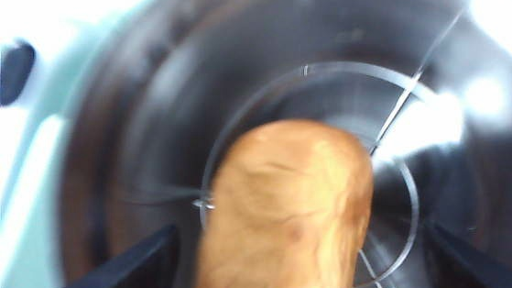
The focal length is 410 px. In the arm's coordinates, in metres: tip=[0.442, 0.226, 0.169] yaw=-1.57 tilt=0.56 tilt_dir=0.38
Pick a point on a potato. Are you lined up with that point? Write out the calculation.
Potato: at (285, 240)
Spot straight below the gripper: (303, 237)
Gap right in the picture ≈ -0.003 m
Gap up in the picture ≈ 0.000 m
Picture right, in the arm's axes = (cos(yaw), sin(yaw)) = (cos(-1.57), sin(-1.57)) = (0.001, -1.000)
Picture up, in the arm's axes = (-sin(yaw), cos(yaw)) = (1.000, 0.001)
Move = gap right × picture right + gap up × picture up = -0.003 × (0.001, -1.000) + 0.000 × (1.000, 0.001) = (0.000, 0.003) m
Goal = tip + move = (0.442, 0.226) + (0.000, 0.003) = (0.442, 0.229) m
Distance to move = √(0.000² + 0.003²) = 0.003 m
Lined up (within 0.02 m)? 0.003 < 0.02, so yes
